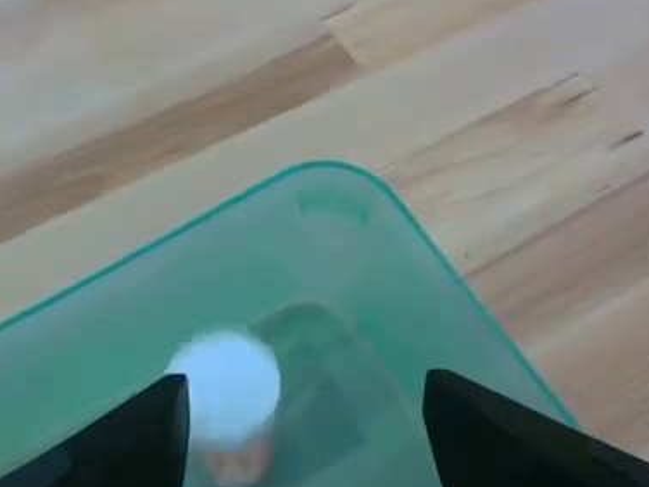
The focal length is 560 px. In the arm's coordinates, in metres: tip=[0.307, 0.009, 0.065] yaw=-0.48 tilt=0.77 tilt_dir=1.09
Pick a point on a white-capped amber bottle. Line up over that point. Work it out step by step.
White-capped amber bottle: at (232, 398)
Spot straight below the gripper: (284, 459)
Error right in the image ~ -0.015 m
Error up in the image ~ 0.005 m
Image right, in the arm's axes = (cos(yaw), sin(yaw)) = (cos(-0.48), sin(-0.48)) = (0.887, -0.462)
Image up, in the arm's axes = (-sin(yaw), cos(yaw)) = (0.462, 0.887)
Move = error right * image right + error up * image up = -0.015 * (0.887, -0.462) + 0.005 * (0.462, 0.887) = (-0.011, 0.011) m
New position = tip + move = (0.307, 0.009) + (-0.011, 0.011) = (0.296, 0.020) m
Length of the move = sqrt((-0.011)**2 + 0.011**2) = 0.016 m
Lined up before the move (within 0.02 m)? 0.016 < 0.02, so yes
